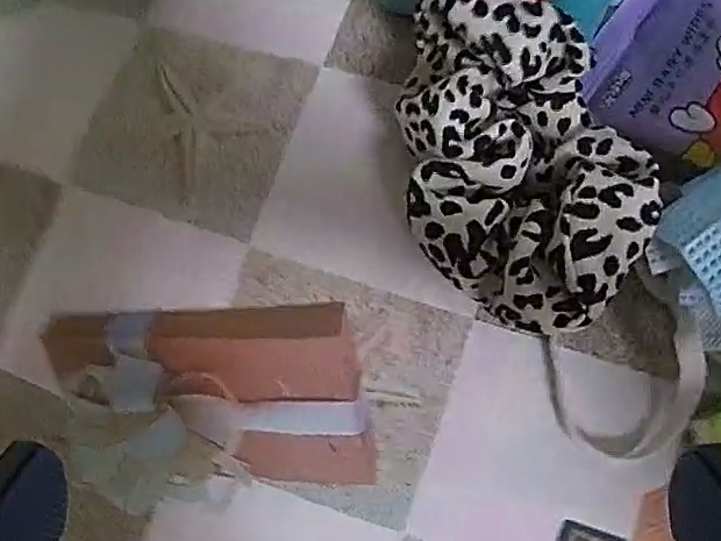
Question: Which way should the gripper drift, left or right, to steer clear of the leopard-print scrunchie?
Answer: left

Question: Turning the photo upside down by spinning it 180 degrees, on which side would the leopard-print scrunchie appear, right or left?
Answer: left

